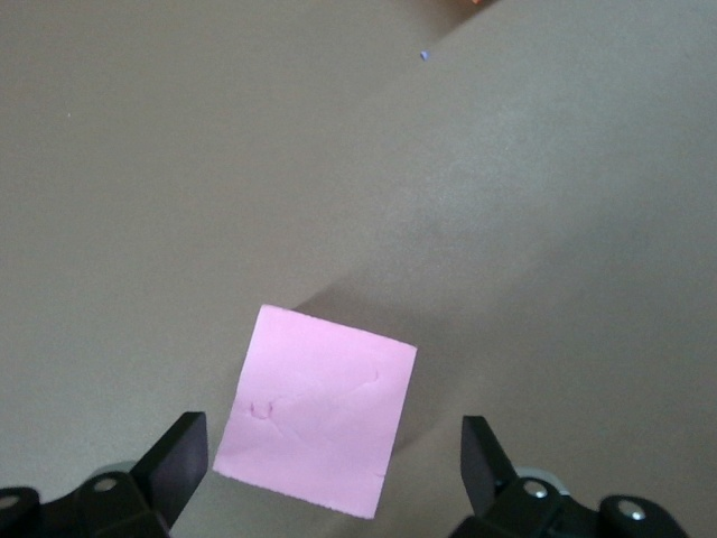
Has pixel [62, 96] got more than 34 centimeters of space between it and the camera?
no
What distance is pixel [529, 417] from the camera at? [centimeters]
I'd estimate 21.5 centimeters.
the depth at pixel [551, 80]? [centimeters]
The depth is 24.2 centimeters.
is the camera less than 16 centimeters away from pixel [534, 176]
no
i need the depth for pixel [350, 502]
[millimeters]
Somewhere near 149 millimeters.
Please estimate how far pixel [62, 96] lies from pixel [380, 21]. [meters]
About 0.179 meters.
